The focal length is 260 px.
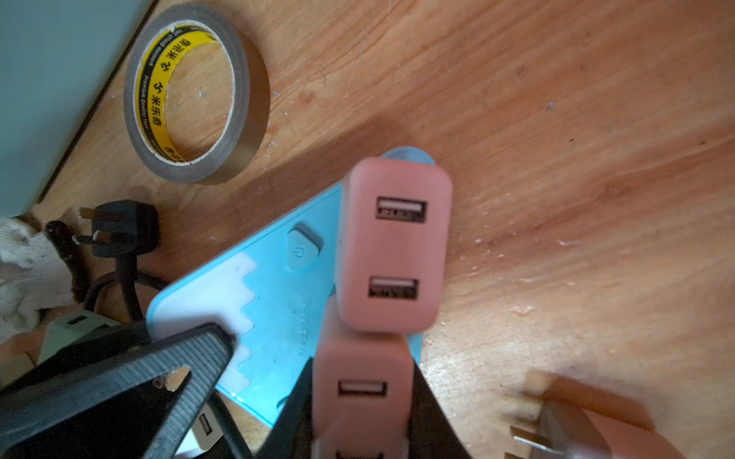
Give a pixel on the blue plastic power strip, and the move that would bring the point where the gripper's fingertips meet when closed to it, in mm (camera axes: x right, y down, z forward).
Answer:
(278, 310), offset (-34, -18, 11)

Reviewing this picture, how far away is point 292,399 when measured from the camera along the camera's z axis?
0.07 metres

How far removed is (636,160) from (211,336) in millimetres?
190

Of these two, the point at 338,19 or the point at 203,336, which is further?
the point at 338,19

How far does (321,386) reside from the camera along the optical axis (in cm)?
6.7

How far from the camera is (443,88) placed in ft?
0.43

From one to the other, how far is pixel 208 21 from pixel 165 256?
0.486 feet

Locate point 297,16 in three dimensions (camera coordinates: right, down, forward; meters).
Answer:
(-0.037, -0.114, 0.151)

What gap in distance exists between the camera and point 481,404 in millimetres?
134

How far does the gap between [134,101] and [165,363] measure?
158 millimetres

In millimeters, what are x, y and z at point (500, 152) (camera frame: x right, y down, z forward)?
(69, -33, 126)

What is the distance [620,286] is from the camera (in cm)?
11.5

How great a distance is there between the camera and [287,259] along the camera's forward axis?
103 mm

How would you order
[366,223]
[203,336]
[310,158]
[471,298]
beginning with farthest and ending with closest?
[310,158] → [471,298] → [203,336] → [366,223]

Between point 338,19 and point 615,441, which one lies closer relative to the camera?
point 615,441

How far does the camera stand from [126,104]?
16.7 cm

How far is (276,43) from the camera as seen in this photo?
0.16m

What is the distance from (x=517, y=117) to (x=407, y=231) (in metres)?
0.10
